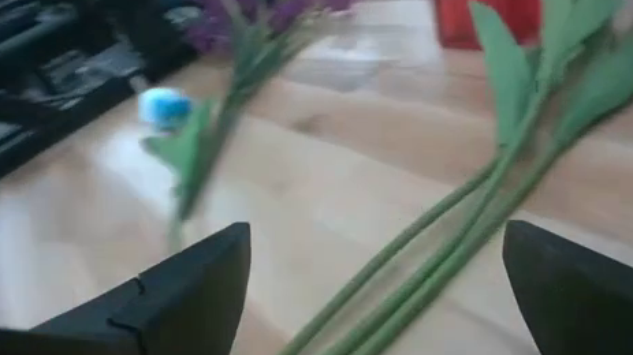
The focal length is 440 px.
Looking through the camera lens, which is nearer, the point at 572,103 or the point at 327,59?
the point at 572,103

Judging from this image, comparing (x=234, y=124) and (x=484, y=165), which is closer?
(x=484, y=165)

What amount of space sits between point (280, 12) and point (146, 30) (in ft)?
0.497

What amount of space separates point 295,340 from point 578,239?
97 mm

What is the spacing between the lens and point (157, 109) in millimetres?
331

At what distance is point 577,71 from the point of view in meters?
0.179

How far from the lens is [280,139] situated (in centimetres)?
26.6

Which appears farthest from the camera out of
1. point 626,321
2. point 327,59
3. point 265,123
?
point 327,59

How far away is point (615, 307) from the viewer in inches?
2.70

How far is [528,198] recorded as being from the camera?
6.21 inches

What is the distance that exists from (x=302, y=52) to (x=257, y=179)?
0.548ft

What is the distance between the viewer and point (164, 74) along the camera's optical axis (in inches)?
18.77

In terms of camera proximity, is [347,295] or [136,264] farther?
[136,264]

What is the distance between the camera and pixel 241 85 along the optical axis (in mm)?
350

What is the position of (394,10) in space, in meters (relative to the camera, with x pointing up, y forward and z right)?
(0.140, 0.364, 0.066)

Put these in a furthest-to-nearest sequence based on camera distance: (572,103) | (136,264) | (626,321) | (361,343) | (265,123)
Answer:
(265,123)
(136,264)
(572,103)
(361,343)
(626,321)

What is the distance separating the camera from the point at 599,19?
0.597ft

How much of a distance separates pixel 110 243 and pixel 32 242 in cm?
8.1

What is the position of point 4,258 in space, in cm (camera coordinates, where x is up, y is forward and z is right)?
(-5.1, 29.1, -19.7)

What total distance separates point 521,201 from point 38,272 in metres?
0.258

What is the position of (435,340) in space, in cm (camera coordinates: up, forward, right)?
(-4.9, 13.2, 3.6)

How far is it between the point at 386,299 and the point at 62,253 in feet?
0.681

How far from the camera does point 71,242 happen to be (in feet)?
0.893
